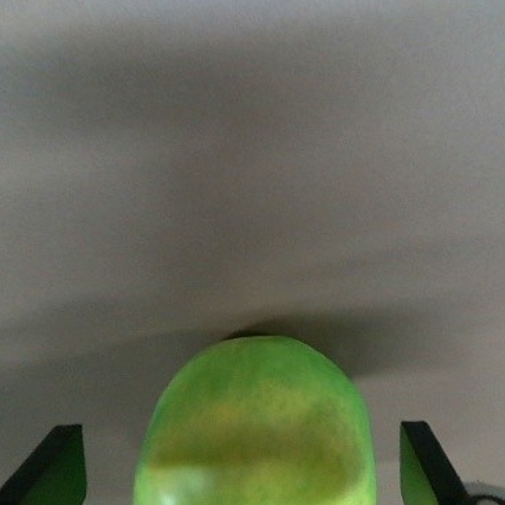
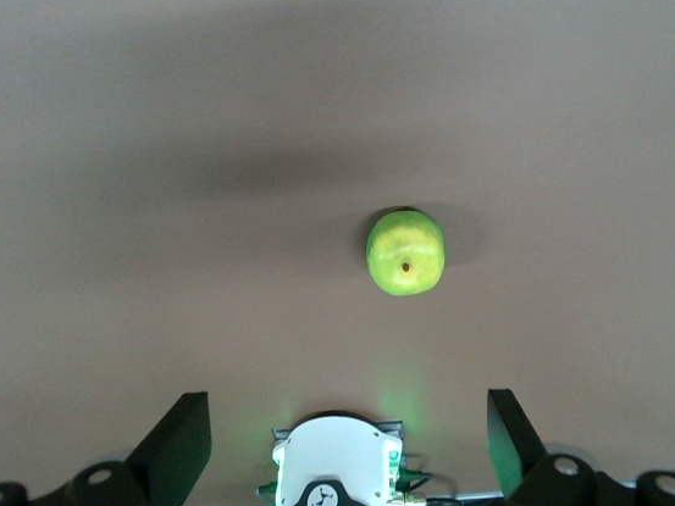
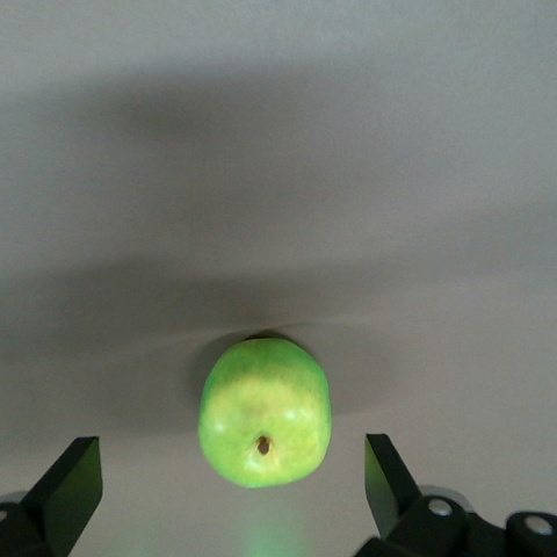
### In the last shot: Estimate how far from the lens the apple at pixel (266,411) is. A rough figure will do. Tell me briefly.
The camera is 234 mm from the apple at pixel (266,411).

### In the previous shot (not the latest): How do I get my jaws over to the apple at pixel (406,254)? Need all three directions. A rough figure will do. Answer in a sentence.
Move the gripper 37 mm right, 3 mm up and 276 mm forward.

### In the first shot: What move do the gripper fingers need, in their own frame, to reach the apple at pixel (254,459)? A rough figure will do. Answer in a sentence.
4 mm right, 1 mm down and 13 mm back to get there.

